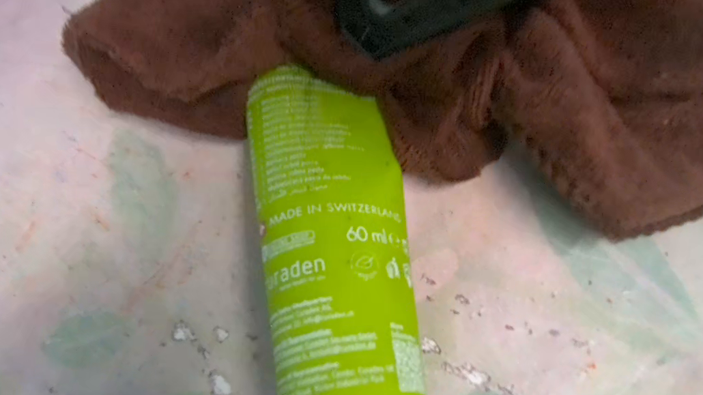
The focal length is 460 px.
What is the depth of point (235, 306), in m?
0.114
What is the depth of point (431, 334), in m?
0.112
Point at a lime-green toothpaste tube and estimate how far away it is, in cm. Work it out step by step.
Location: (327, 176)
Edges: (272, 339), (416, 323)
Span in pixels = √((416 − 272)² + (339 − 323)²) = 145 px
Real span ≈ 2.9 cm
Distance from the camera = focal length × real span ÷ span in pixels = 460 × 2.9 ÷ 145 = 9.2 cm
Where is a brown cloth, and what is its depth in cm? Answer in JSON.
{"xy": [664, 71], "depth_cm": 11.4}
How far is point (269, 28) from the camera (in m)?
0.104
